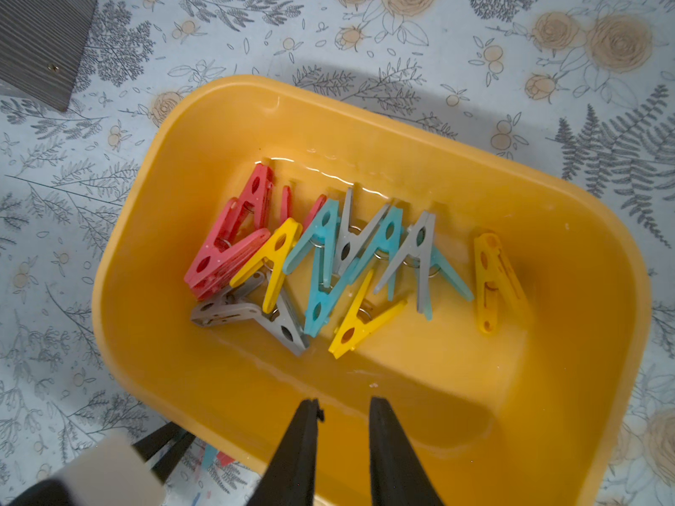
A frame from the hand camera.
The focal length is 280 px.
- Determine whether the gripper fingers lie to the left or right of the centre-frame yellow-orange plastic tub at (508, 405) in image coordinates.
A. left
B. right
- A. left
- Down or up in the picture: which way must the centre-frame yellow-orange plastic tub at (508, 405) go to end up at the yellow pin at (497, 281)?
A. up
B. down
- A. up
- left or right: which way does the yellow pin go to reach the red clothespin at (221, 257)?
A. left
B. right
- A. left
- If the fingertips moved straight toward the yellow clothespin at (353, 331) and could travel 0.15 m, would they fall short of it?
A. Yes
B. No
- B. No
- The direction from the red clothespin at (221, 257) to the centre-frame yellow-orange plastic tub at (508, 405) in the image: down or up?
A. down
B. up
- A. down
